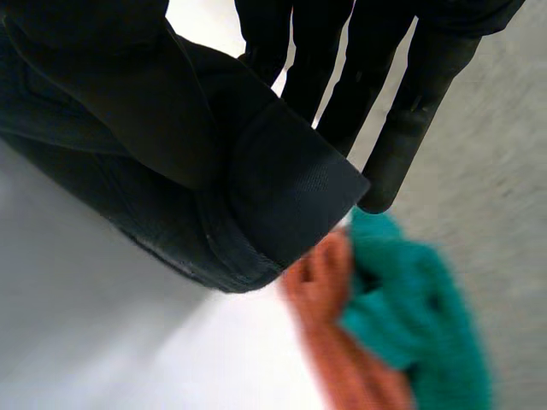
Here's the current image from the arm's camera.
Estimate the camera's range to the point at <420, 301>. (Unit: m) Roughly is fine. ~0.23 metres
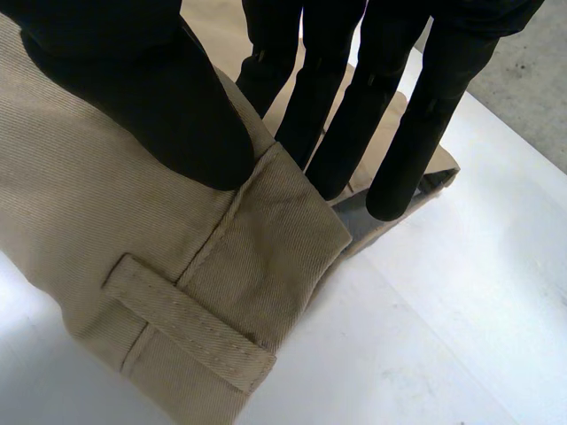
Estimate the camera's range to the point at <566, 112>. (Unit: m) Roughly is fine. ~0.55 metres
